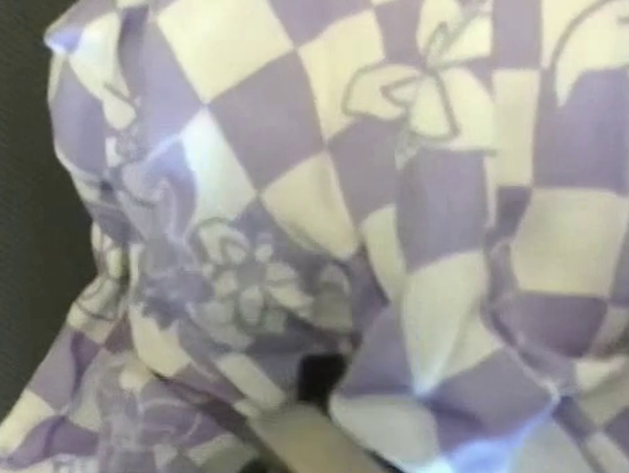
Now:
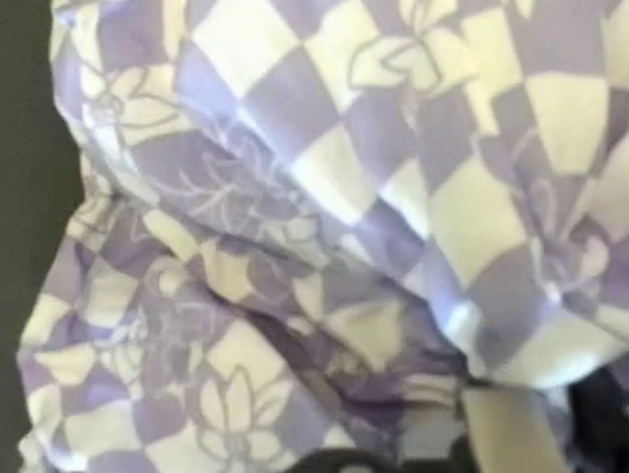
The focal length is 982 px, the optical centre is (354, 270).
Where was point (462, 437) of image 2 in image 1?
on the gripper
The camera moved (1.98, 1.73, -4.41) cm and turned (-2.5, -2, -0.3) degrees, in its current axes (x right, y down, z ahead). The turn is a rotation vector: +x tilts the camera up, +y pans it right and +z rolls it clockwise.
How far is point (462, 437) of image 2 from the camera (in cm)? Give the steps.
In image 1: it moves with the camera, so can't triangulate
Depth ≈ 13.0 cm
